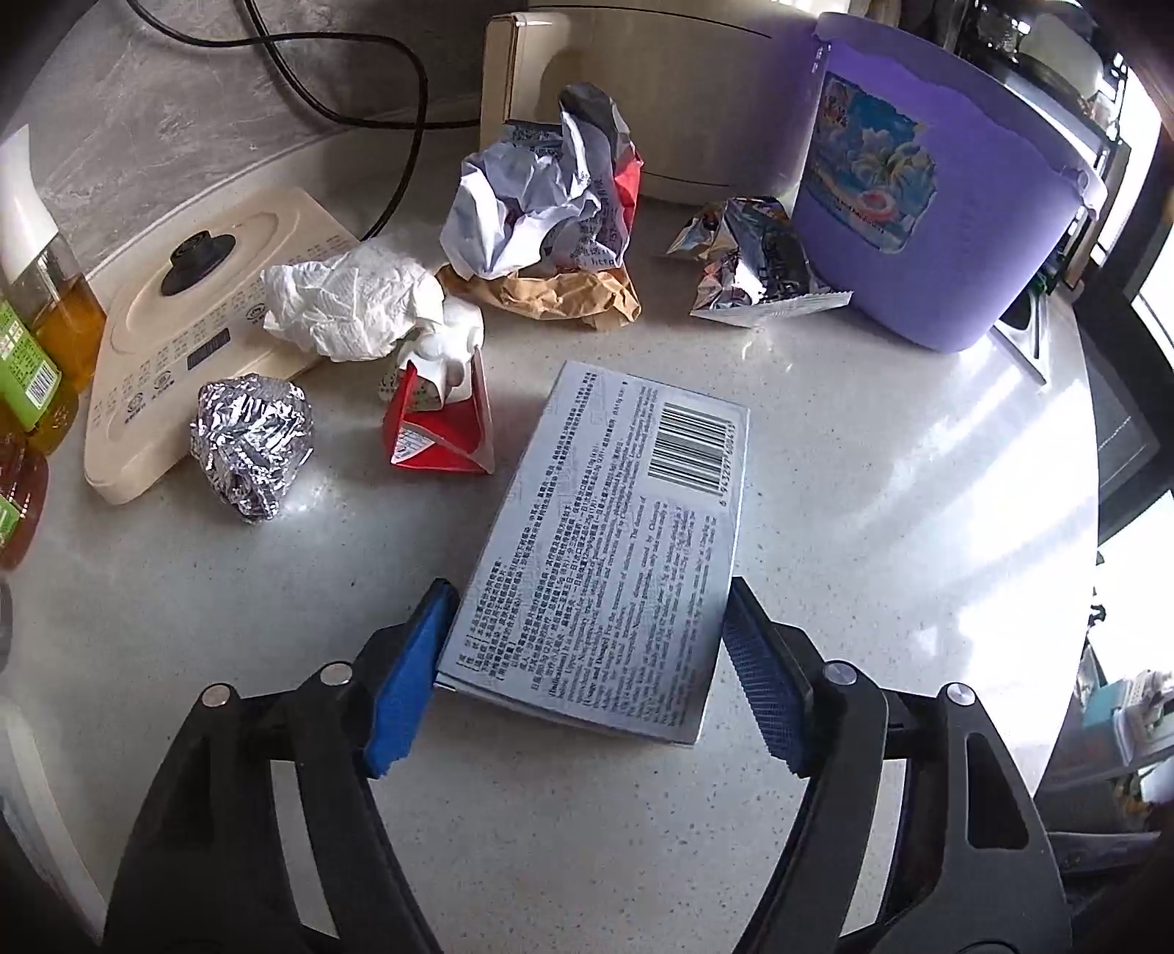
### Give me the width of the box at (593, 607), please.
6.1 centimeters

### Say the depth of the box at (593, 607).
10.1 centimeters

